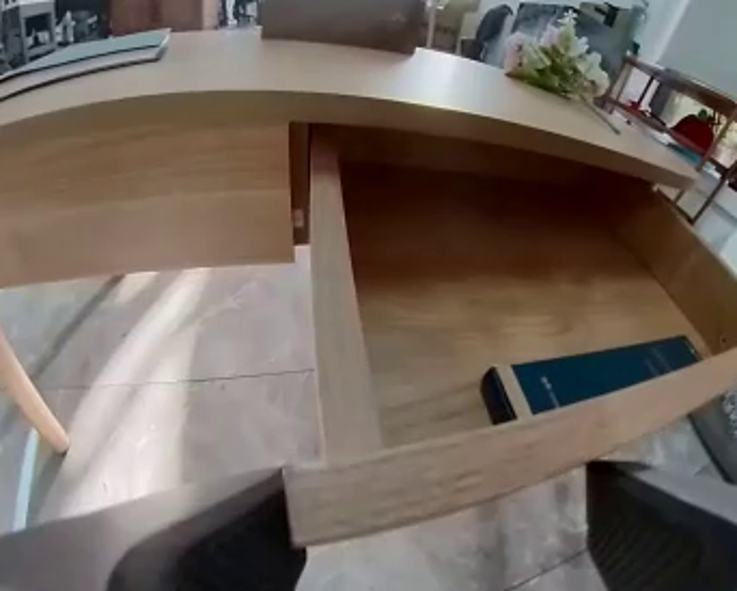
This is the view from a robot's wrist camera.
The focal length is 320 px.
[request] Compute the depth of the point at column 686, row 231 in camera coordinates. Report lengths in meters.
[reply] 0.214 m
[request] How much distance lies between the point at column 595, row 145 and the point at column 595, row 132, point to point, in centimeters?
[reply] 6.3 cm
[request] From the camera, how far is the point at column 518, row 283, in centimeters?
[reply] 22.2 cm
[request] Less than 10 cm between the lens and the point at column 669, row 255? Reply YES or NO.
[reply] NO
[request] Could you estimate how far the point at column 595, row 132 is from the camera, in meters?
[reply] 0.213 m
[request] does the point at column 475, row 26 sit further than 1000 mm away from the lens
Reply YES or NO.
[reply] YES
